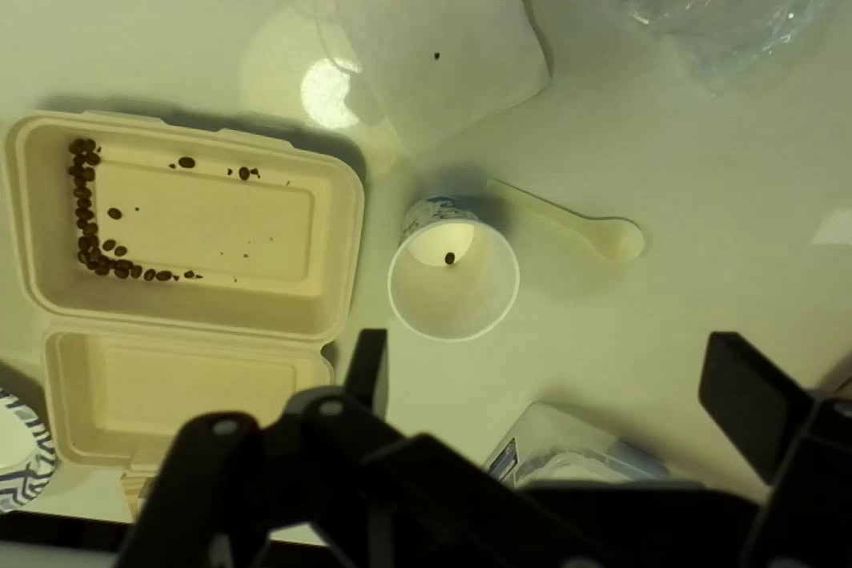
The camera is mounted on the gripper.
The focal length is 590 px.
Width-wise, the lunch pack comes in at nine inches.
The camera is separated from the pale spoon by twenty inches.
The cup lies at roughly seventeen inches from the camera.
